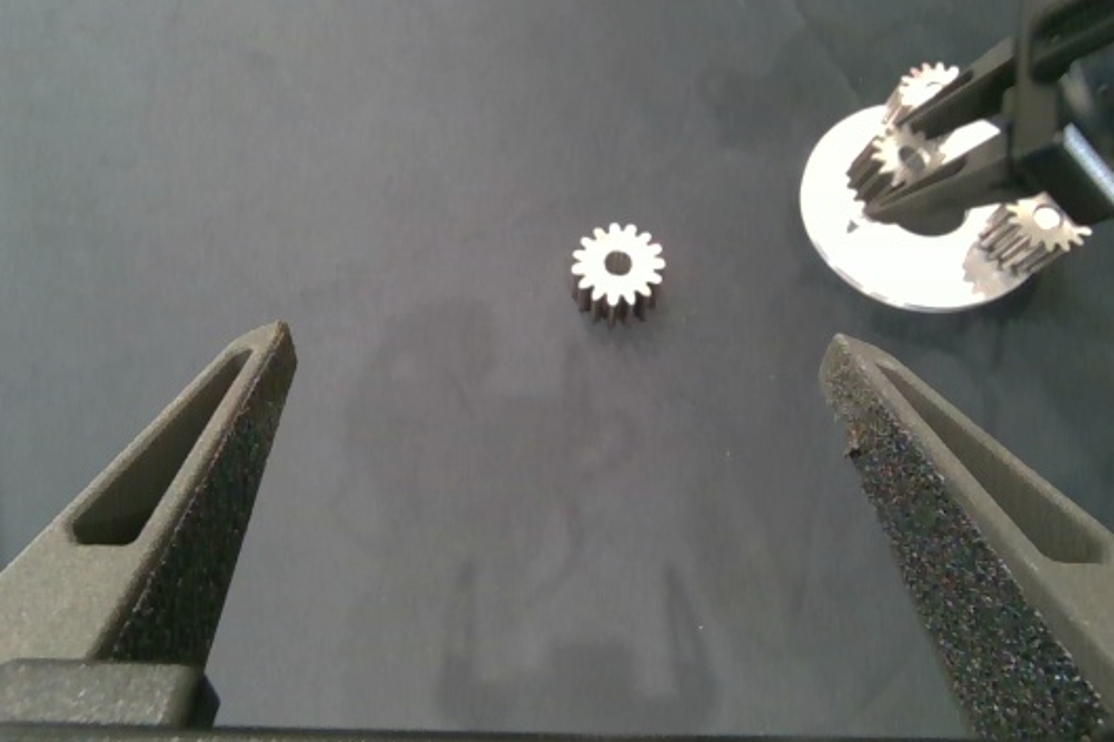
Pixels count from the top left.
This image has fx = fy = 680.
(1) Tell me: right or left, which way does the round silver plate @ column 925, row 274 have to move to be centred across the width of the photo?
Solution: left
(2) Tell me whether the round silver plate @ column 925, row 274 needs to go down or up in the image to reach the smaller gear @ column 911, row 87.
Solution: up
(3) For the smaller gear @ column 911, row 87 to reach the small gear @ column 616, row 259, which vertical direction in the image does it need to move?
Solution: down
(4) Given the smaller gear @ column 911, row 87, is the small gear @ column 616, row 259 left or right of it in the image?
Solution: left
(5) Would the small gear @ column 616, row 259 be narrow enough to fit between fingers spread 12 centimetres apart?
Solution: yes
